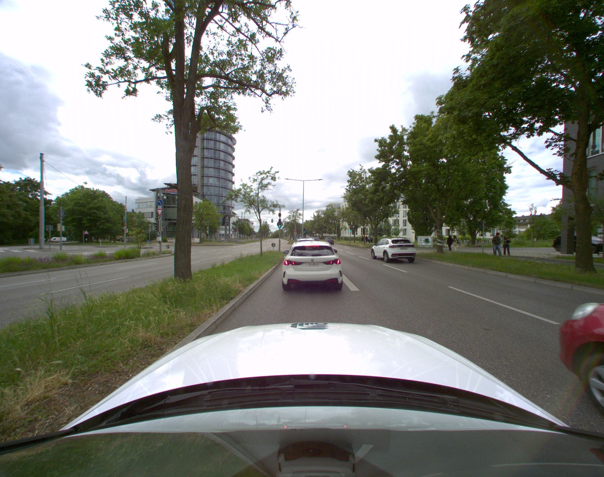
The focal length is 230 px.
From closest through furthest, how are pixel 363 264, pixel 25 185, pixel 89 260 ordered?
pixel 363 264 < pixel 89 260 < pixel 25 185

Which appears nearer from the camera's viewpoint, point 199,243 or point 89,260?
point 89,260

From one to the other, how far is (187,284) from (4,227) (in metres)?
70.7

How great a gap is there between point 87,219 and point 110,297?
195 feet

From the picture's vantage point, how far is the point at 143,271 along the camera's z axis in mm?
11541

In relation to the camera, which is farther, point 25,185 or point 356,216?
point 25,185

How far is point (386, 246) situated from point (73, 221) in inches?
2439

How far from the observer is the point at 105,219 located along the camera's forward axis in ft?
157

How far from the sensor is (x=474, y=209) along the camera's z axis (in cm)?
2915

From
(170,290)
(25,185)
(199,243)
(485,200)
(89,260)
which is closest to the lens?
(170,290)

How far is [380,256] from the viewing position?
14975mm

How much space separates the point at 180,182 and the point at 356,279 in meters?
6.48

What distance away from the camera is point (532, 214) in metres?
30.8

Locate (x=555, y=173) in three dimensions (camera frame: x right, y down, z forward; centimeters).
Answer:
(895, -224, 810)

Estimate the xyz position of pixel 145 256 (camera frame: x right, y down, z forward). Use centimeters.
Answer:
(-1378, 162, 1934)

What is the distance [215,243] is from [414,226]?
44.9 meters

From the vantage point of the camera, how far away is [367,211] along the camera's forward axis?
1236 inches

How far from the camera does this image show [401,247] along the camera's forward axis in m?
12.7

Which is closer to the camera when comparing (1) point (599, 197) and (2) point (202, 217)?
(1) point (599, 197)

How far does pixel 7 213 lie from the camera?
134ft

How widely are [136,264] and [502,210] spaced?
3991 centimetres

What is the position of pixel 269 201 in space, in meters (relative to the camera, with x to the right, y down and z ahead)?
(-2.54, -2.44, 15.48)

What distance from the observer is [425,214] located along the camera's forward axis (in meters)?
30.3
